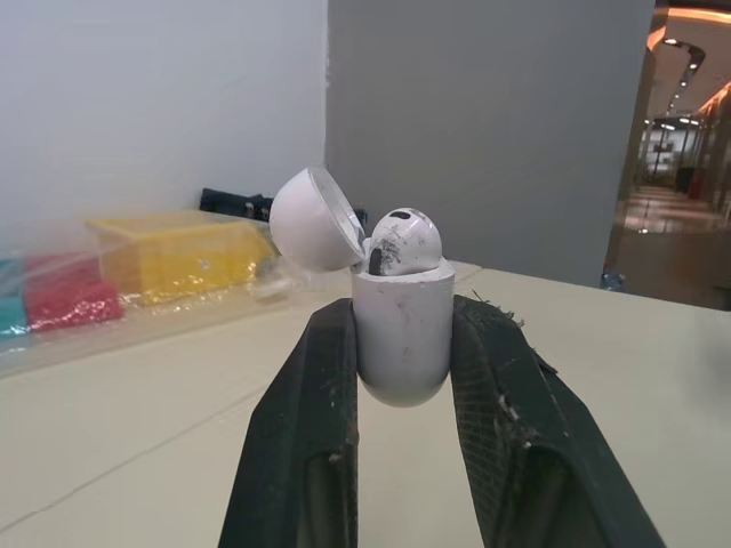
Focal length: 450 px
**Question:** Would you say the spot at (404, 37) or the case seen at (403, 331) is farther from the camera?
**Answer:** The spot at (404, 37).

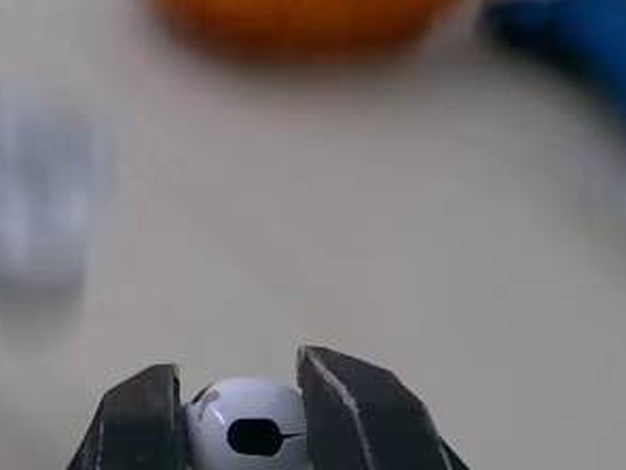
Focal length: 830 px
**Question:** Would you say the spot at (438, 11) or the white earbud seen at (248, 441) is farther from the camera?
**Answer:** The spot at (438, 11).

